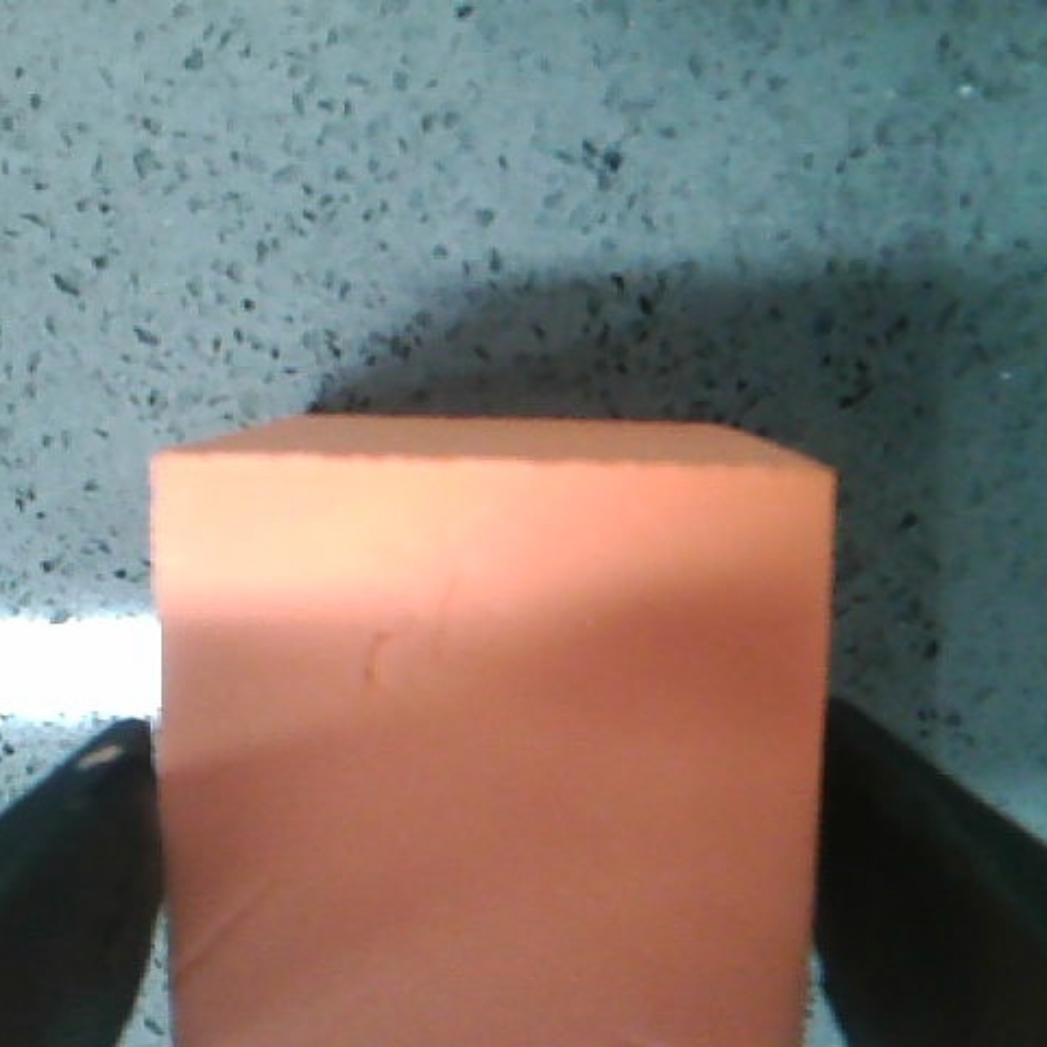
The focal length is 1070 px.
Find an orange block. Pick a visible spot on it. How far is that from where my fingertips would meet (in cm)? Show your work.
Where the fingertips would meet: pixel (502, 793), depth: about 11.7 cm
Orange block: pixel (494, 670), depth: about 9.5 cm
Forward = object depth - fingertip depth = 9.5 - 11.7 = -2.2 cm
Right of the fingertips: about -0.1 cm
Down from the fingertips: about -1.7 cm
Total distance = sqrt(forward^2 + right^2 + down^2) = sqrt((-2.2)^2 + (-0.1)^2 + (-1.7)^2) = 2.8 cm
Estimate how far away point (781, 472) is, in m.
0.09
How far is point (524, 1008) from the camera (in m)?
0.10
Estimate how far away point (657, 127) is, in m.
0.15
